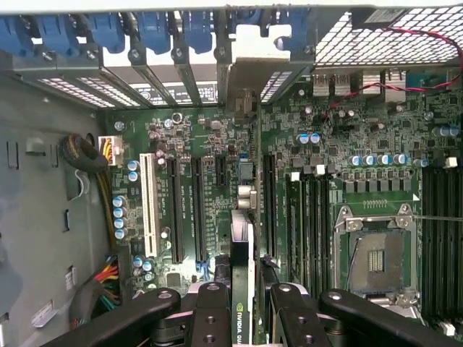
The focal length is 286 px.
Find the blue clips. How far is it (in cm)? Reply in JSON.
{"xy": [108, 31], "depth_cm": 12.0}
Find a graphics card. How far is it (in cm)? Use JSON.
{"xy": [243, 253], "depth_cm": 12.8}
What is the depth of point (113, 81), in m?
0.160
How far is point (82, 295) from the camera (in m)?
0.188
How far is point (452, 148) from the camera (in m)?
0.253
